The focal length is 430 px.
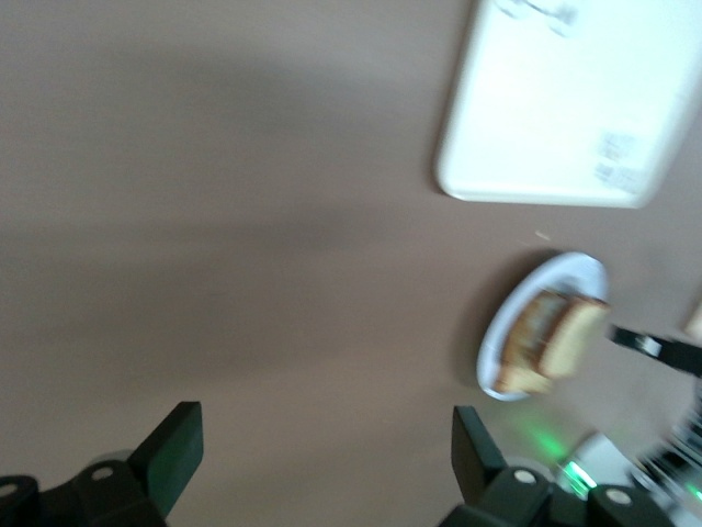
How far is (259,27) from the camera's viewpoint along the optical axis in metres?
0.26

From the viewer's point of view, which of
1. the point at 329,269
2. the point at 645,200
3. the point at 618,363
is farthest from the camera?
the point at 618,363

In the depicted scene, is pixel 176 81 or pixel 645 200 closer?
pixel 176 81

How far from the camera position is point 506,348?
1.735 feet

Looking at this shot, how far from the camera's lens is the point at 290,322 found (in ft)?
1.24

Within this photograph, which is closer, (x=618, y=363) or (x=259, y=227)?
(x=259, y=227)

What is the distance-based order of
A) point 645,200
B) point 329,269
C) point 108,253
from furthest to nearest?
point 645,200 → point 329,269 → point 108,253

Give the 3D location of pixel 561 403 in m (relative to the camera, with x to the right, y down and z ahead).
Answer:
(0.382, 0.250, 0.781)

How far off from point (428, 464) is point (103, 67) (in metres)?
0.61

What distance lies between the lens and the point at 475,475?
0.392ft

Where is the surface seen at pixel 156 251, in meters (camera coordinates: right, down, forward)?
(-0.136, -0.011, 0.291)

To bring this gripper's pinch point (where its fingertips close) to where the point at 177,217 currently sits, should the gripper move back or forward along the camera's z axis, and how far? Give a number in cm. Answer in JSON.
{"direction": "forward", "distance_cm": 12.4}

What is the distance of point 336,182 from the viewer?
1.109 feet

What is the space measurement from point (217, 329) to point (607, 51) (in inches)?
18.01

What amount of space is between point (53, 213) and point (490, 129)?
34.8 centimetres

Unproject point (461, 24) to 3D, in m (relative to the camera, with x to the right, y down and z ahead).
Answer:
(0.084, -0.191, 0.331)

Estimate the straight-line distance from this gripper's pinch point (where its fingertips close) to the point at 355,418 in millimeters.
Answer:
342

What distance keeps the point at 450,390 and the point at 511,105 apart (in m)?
0.36

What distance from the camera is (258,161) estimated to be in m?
0.30

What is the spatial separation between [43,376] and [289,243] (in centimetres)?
19.4

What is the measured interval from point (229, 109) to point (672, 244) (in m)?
0.77

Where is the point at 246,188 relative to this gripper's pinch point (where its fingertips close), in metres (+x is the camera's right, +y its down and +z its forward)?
(-0.067, -0.119, 0.139)

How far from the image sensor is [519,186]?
0.45m

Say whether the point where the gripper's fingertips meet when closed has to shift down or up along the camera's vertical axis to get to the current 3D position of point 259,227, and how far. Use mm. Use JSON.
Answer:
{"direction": "up", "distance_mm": 93}

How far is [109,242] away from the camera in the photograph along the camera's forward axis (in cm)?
27.3

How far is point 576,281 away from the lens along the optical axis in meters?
0.55

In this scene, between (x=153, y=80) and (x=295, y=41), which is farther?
(x=295, y=41)
